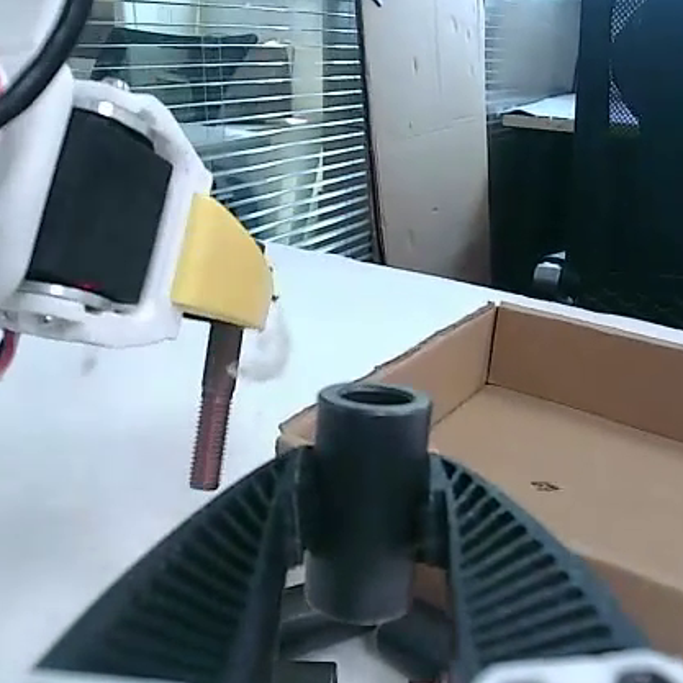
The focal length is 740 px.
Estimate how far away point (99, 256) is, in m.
0.154
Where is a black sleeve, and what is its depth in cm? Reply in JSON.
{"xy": [367, 506], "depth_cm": 12.2}
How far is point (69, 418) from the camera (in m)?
0.333
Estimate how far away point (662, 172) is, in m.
0.648
